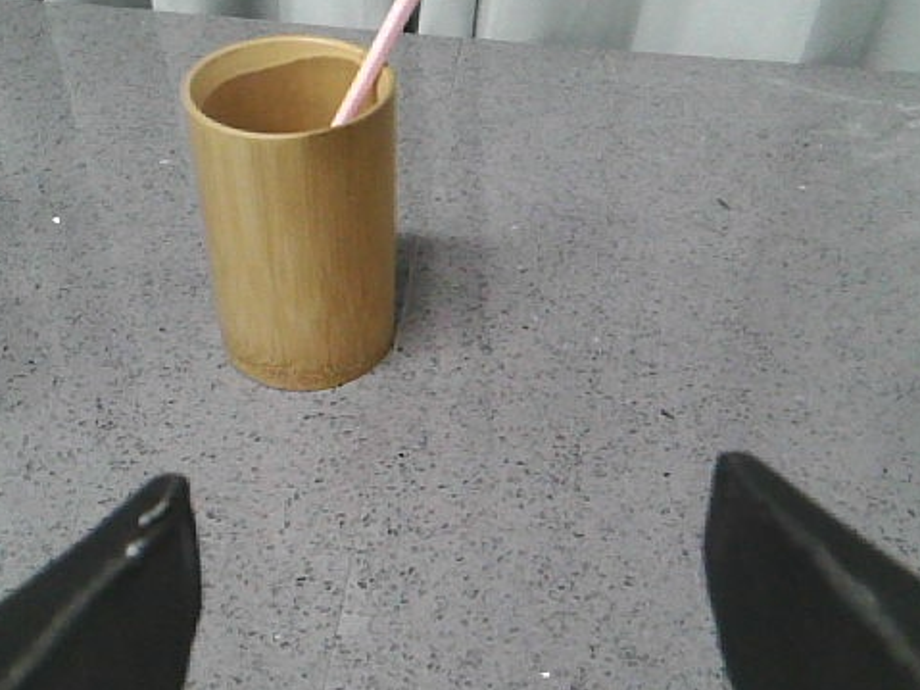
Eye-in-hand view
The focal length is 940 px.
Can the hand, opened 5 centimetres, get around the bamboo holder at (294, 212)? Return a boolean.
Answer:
False
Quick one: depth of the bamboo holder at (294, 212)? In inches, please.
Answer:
Roughly 13.7 inches from the viewpoint.
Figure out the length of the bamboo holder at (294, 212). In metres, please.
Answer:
Around 0.147 metres, longest side.
